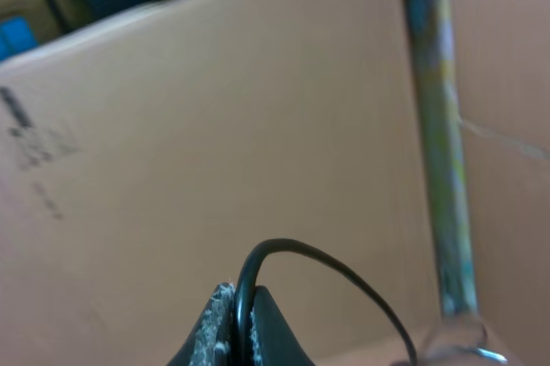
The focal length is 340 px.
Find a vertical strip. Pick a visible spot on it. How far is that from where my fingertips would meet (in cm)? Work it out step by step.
Where the fingertips would meet: at (248, 301), depth ≈ 9.5 cm
Vertical strip: at (432, 41), depth ≈ 50.9 cm
Forward = object depth − fingertip depth = 50.9 − 9.5 = 41.4 cm
Right of the fingertips ≈ 28.1 cm
Down from the fingertips ≈ -24.4 cm
Straight-line distance = √(forward² + right² + down²) = √(41.4² + 28.1² + (-24.4)²) = 55.7 cm
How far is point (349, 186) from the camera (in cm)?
57.7
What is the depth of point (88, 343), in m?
0.688
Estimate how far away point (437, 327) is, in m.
0.727
